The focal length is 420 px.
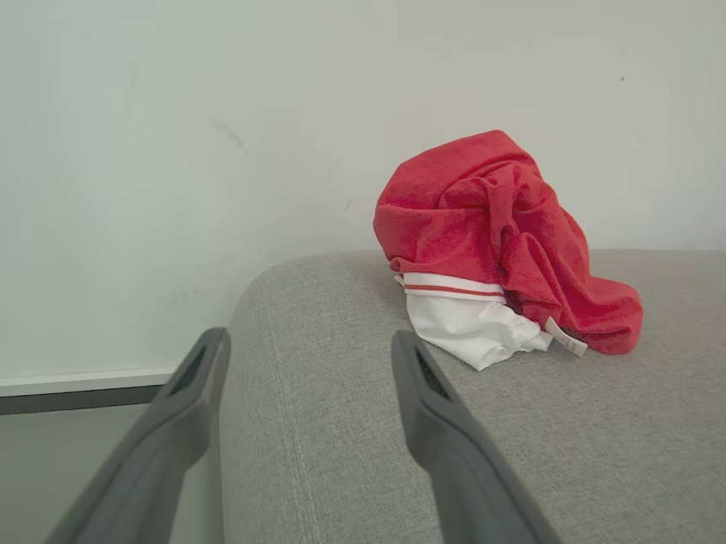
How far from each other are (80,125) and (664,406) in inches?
23.00

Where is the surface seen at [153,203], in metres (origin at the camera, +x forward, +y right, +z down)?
(0.497, -0.262, -0.087)

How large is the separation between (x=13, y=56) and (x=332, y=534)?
524 millimetres

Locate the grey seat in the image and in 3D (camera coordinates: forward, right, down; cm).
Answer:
(621, 442), at (24.0, 14.8, 9.8)

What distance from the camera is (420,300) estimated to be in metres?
0.316

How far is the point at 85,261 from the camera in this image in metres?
0.501

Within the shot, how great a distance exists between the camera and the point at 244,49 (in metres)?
0.458

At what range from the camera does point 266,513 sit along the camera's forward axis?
226mm

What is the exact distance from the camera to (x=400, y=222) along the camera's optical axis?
1.089ft

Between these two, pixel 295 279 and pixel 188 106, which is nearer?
pixel 295 279

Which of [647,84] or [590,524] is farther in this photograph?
[647,84]

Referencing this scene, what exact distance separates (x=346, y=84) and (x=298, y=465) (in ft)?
1.437

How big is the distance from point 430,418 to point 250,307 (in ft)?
1.114

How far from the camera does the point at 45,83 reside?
40.7 centimetres

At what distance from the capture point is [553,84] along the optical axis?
0.598m

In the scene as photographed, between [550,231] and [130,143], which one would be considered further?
[130,143]

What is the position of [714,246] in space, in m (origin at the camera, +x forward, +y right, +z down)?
(0.884, 0.700, -0.050)

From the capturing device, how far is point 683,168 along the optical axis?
0.746 meters
